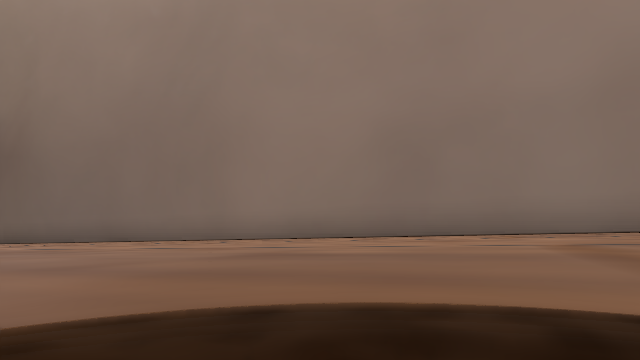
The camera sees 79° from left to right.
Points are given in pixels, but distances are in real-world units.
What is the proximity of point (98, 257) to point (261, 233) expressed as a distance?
490 mm

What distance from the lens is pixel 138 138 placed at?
68.0 centimetres

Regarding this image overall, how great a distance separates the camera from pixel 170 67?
67.1 centimetres

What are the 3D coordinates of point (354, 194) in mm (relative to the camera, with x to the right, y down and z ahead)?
(46, 19, 513)

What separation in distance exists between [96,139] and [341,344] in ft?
2.294

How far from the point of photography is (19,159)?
31.71 inches

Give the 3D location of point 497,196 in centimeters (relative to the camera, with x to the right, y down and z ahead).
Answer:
(20.5, 1.9, 44.5)

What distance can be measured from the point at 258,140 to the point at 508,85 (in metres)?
0.343

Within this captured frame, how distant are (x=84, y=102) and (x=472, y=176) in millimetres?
714

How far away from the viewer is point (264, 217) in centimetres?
56.1

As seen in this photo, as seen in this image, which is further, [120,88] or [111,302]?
[120,88]

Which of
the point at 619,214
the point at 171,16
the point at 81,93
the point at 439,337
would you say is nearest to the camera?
the point at 439,337

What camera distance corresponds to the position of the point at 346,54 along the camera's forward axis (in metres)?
0.543

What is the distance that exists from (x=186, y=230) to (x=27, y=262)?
579 millimetres

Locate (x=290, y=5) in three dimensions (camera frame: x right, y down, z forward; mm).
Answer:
(-45, -266, 590)

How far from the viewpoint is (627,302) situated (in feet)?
0.057

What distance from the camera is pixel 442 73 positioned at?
48.8 centimetres

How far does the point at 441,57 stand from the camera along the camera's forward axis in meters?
0.491

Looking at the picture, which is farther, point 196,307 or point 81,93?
point 81,93

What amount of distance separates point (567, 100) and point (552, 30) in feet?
0.280

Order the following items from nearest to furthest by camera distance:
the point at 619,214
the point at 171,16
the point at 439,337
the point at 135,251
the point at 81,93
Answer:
the point at 135,251, the point at 439,337, the point at 619,214, the point at 171,16, the point at 81,93

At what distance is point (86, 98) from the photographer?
2.451ft

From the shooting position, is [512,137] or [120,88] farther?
[120,88]
